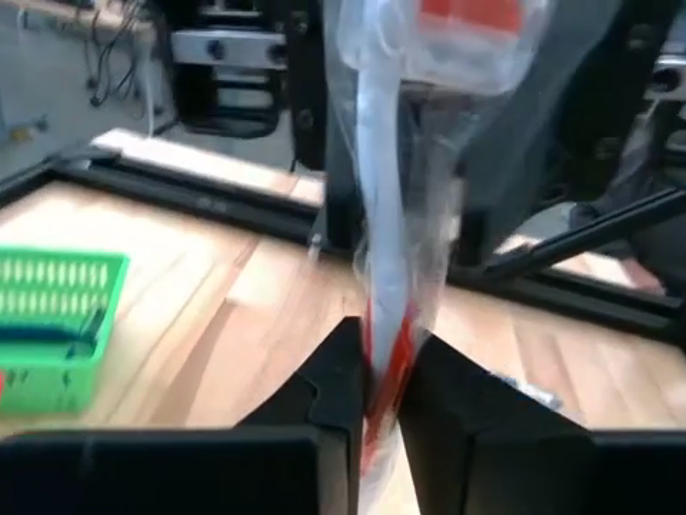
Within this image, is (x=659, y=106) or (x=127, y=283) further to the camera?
(x=127, y=283)

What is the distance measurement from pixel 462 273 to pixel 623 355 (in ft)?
0.592

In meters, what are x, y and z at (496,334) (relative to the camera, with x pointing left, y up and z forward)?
(-0.151, -0.075, 0.455)

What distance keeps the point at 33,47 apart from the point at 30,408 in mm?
4555

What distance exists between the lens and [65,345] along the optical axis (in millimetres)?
328

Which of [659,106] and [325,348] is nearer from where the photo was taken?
[325,348]

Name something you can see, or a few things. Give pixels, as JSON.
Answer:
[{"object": "wrapped toothbrush", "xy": [398, 213]}]

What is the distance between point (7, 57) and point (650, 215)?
168.47 inches

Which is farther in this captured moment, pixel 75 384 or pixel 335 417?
pixel 75 384

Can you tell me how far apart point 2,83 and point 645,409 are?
3.785 metres

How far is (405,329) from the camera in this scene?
0.083 meters

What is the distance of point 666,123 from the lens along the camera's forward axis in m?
0.127

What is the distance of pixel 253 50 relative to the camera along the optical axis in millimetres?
134

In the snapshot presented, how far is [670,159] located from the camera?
0.423ft

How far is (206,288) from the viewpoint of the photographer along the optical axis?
0.420 m

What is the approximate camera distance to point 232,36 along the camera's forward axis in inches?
5.28

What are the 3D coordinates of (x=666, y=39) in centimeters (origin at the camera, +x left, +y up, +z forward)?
(-6.7, 4.5, 9.6)

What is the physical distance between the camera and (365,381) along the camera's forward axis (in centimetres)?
8.6
